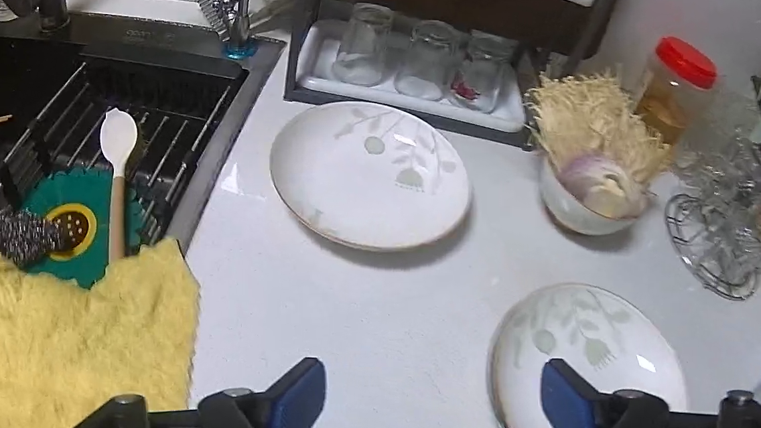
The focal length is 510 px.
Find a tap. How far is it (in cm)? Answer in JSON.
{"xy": [240, 29], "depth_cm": 52.8}
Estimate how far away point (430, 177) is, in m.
0.50
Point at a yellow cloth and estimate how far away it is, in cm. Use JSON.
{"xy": [27, 352], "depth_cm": 27.2}
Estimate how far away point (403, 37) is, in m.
0.55
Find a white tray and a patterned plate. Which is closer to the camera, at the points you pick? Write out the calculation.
White tray: at (321, 41), depth ~ 58.6 cm
Patterned plate: at (370, 177), depth ~ 48.3 cm
Compare the depths: 48.3 < 58.6
Closer to the camera: patterned plate
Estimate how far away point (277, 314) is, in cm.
37.5
